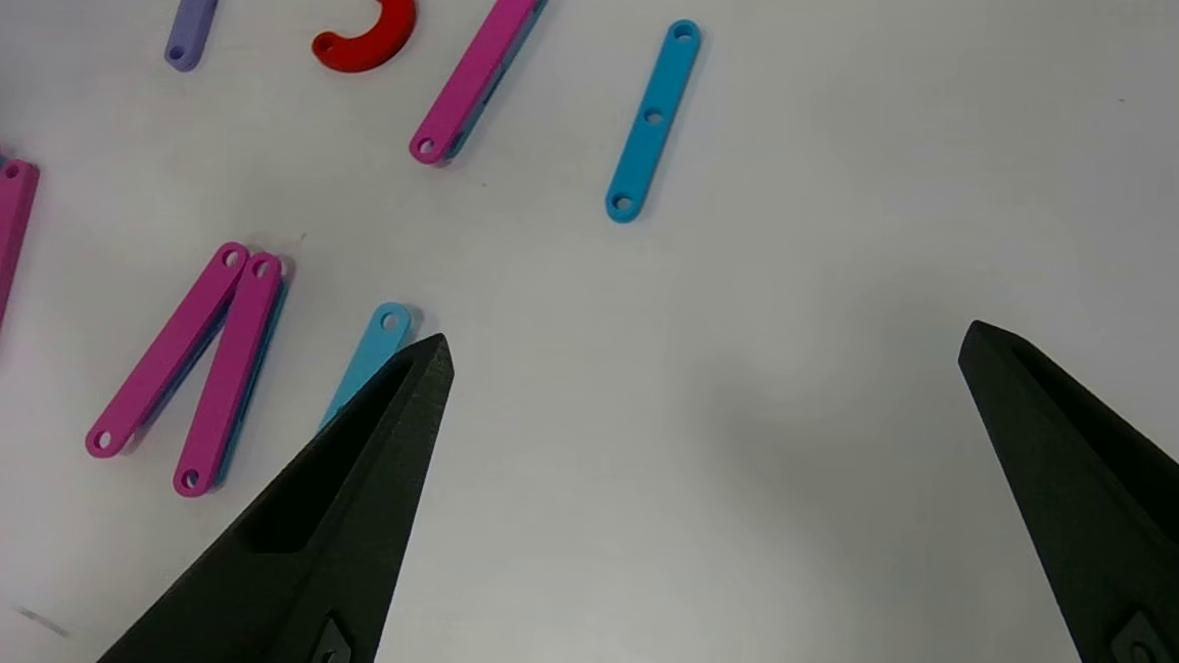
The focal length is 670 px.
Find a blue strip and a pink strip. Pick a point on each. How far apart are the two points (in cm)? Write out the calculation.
Blue strip: at (634, 172), depth ≈ 33.6 cm
Pink strip: at (263, 277), depth ≈ 34.5 cm
Gap across the image ≈ 20.1 cm
Depth gap = 34.5 - 33.6 = 0.9 cm
Distance = sqrt(gap across the image^2 + depth gap^2) = sqrt(20.1^2 + 0.9^2) = 20.1 cm
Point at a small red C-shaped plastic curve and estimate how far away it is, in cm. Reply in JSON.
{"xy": [348, 54], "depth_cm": 37.8}
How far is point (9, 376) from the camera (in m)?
0.368
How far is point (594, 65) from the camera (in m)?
0.363
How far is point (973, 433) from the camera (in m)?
0.293
